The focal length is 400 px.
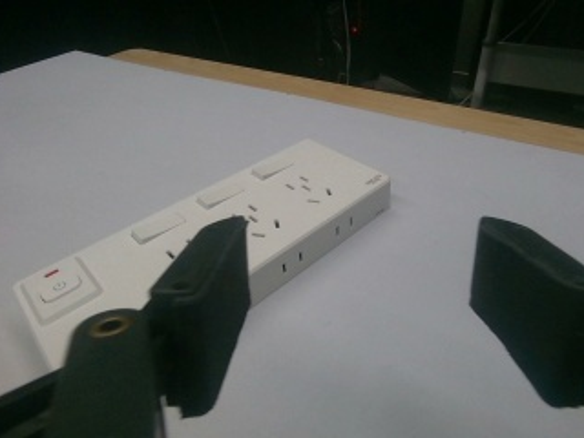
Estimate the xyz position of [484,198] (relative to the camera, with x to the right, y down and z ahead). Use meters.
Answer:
(0.142, -0.015, 0.283)

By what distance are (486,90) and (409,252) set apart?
1.744m

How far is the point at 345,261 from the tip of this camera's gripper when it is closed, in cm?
13.3

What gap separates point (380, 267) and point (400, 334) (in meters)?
0.048

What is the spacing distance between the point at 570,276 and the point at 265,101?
0.413 metres

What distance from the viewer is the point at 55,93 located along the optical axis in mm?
504

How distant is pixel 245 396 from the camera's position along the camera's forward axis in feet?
0.592

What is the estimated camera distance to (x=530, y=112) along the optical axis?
1.788 m

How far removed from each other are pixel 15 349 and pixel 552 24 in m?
2.093

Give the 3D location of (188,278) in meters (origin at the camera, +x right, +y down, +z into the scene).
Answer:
(-0.019, 0.011, 0.073)

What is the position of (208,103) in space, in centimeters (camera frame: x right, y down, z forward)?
(-9.3, -13.1, 45.4)

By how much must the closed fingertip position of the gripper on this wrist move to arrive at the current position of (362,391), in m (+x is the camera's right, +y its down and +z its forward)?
(0.016, 0.072, 0.066)

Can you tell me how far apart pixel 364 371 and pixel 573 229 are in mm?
179

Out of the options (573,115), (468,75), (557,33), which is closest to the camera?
(557,33)

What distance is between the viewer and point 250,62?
1604mm

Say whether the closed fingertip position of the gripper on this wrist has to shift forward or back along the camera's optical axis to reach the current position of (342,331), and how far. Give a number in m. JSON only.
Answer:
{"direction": "forward", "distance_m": 0.092}

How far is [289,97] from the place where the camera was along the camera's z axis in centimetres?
45.3

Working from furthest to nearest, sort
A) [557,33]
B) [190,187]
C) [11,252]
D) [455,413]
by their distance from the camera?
[557,33], [190,187], [11,252], [455,413]

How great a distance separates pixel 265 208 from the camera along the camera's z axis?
0.817 ft

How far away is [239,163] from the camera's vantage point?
1.125ft

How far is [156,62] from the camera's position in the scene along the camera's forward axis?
642mm

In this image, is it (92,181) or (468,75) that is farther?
(468,75)

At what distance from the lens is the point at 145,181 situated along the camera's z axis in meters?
0.330

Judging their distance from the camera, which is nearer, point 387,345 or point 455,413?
point 455,413

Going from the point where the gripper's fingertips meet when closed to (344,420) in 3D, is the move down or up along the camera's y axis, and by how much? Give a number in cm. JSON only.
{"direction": "down", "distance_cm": 8.0}

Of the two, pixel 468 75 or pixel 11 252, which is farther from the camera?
pixel 468 75

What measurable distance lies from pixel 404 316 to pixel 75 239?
0.220 m
